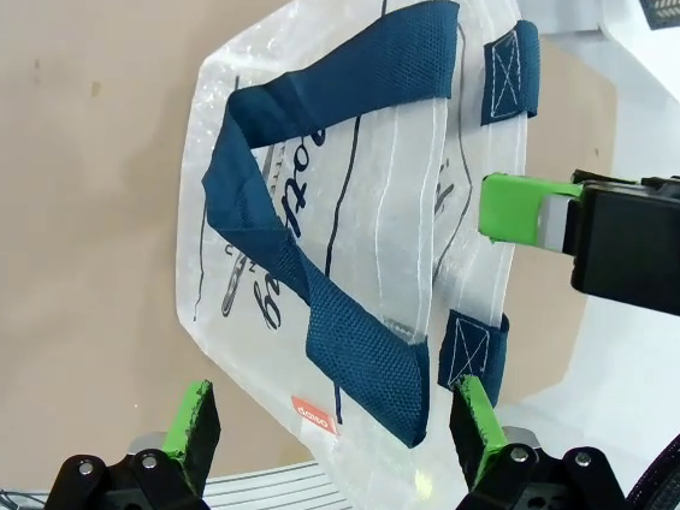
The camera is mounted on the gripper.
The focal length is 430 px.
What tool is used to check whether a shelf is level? a spirit level
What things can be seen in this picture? a bag with straps, gripper parts, a beige surface
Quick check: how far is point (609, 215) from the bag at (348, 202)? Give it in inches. 4.4 inches
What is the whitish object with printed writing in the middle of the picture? It is a bag with handles.
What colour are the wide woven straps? The straps are dark blue.
